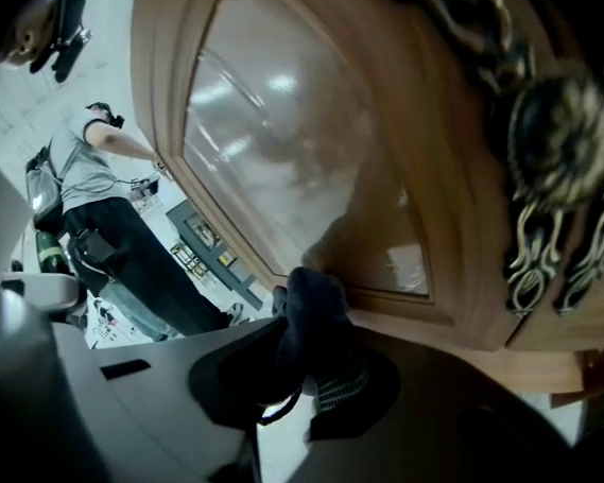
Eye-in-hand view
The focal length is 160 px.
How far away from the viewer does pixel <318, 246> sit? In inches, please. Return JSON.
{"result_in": 4.1}

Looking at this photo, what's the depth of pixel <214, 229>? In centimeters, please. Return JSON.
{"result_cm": 20.7}

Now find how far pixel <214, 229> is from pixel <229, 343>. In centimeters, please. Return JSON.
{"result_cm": 17.7}

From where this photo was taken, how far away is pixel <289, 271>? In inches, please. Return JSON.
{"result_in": 6.6}

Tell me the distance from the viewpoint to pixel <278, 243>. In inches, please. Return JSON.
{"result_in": 5.5}

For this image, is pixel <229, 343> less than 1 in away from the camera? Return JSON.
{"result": false}

